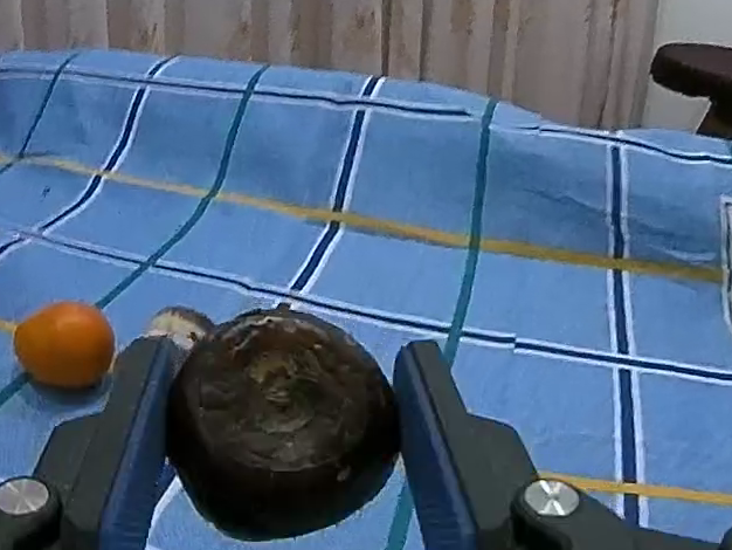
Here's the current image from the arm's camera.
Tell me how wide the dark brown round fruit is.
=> About 3.6 centimeters, judging by the image.
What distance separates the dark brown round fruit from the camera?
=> It's roughly 10.6 centimeters from the lens.
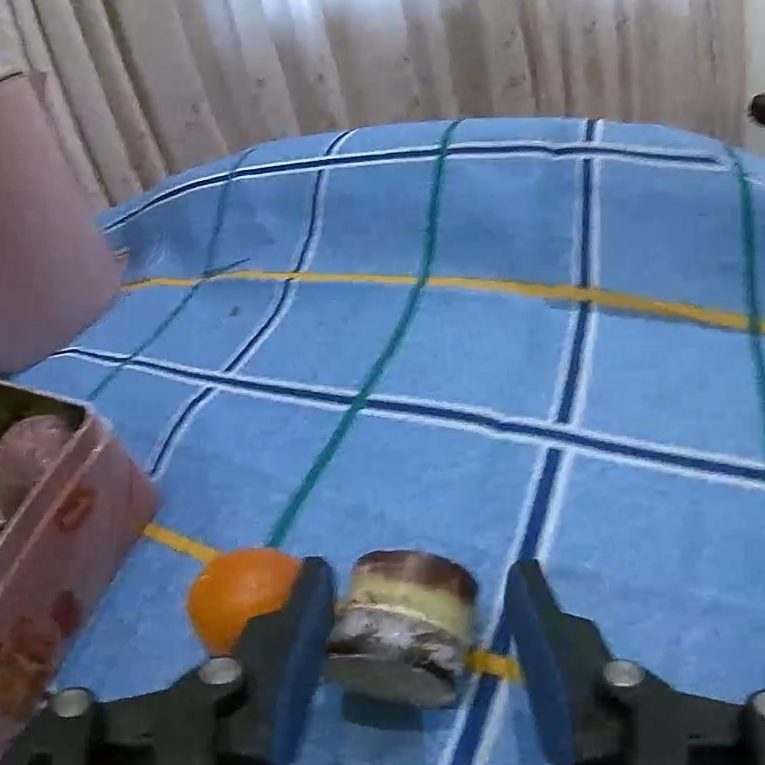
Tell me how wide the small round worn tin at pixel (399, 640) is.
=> About 3.0 centimeters, judging by the image.
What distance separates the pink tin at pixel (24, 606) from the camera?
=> It's roughly 12.9 centimeters from the lens.
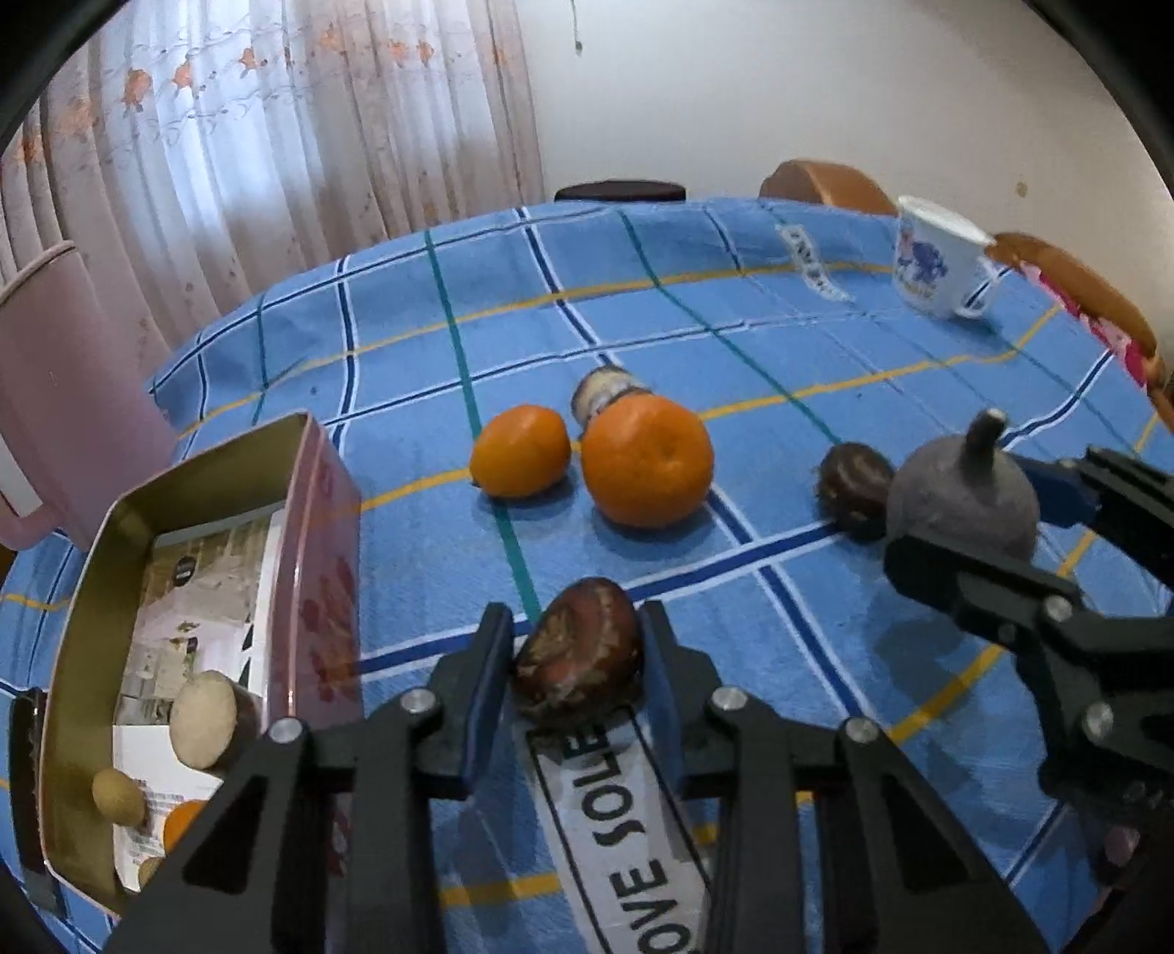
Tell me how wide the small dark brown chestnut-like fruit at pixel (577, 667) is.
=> About 3.5 centimeters, judging by the image.
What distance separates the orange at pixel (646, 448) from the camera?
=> It's roughly 14.1 centimeters from the lens.
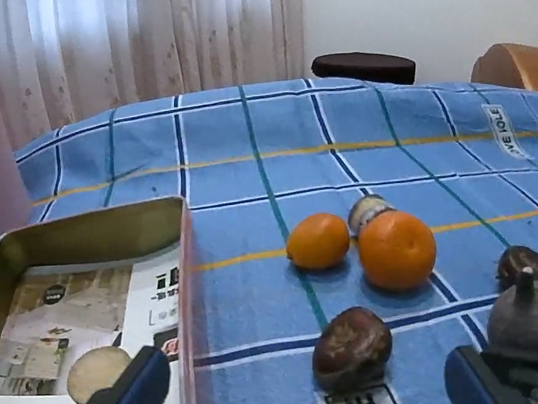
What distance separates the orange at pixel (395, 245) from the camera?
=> It's roughly 20.4 centimeters from the lens.
